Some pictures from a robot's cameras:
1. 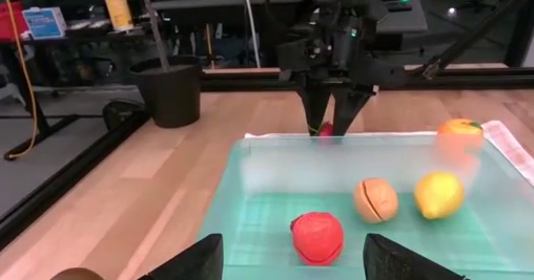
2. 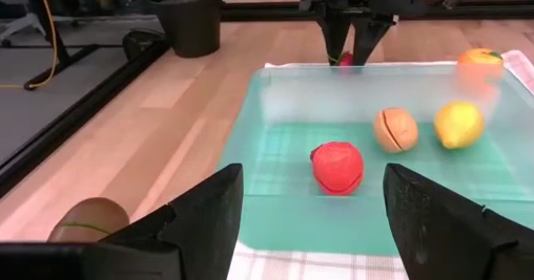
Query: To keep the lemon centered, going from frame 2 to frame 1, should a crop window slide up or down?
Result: Down
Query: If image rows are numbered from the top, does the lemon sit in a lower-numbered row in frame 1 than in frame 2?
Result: No
